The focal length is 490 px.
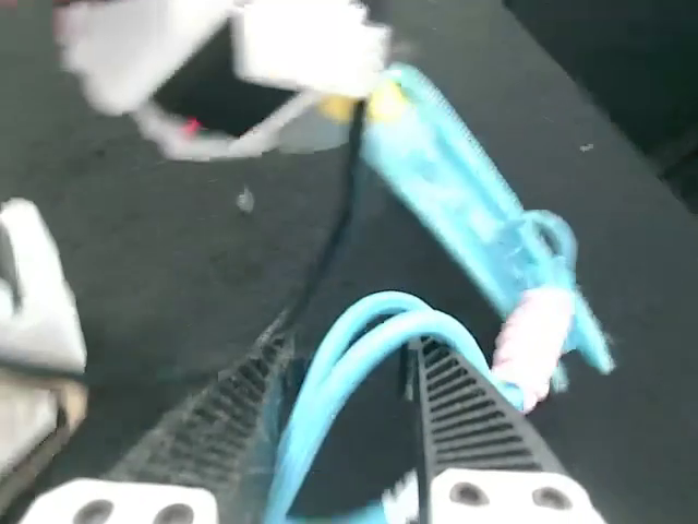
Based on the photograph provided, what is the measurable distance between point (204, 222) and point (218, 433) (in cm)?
23.5

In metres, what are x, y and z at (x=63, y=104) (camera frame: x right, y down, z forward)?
(-0.179, -0.099, 0.319)

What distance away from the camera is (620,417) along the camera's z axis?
0.315 meters

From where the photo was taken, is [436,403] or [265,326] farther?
[265,326]

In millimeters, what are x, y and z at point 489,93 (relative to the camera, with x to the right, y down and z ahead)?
(125, -140, 422)

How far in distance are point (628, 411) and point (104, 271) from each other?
332 mm

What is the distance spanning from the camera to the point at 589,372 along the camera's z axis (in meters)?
0.324

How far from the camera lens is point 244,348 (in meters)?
0.277

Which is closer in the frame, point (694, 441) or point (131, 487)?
point (131, 487)

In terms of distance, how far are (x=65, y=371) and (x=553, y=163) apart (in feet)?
1.213

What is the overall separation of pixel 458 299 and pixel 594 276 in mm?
113

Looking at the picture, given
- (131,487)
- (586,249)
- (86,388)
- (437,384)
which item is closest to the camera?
(131,487)

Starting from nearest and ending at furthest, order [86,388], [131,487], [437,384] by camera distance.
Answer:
[131,487] → [437,384] → [86,388]

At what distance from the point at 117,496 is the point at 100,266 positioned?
23.3 centimetres

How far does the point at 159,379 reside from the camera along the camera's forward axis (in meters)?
0.259

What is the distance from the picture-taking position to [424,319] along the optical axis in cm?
11.2

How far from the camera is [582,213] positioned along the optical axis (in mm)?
385

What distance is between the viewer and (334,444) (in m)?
0.266

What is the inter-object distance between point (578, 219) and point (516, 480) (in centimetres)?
34.9

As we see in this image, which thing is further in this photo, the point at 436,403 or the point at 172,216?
the point at 172,216

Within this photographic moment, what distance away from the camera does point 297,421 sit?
0.355ft

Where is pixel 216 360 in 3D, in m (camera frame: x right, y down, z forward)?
(-0.069, 0.056, 0.270)

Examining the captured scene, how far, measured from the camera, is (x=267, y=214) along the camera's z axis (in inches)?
12.53
